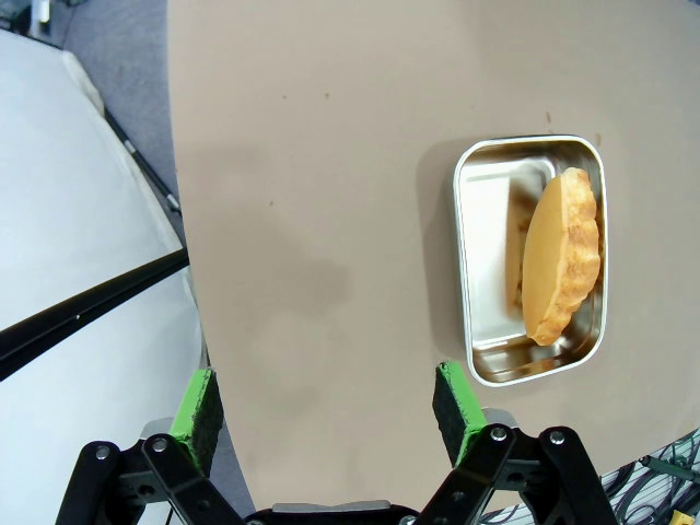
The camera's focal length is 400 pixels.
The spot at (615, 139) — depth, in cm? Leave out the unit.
29.5
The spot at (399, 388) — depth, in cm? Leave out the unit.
34.5
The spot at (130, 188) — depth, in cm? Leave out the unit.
106.1
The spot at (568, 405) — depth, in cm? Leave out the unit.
35.5
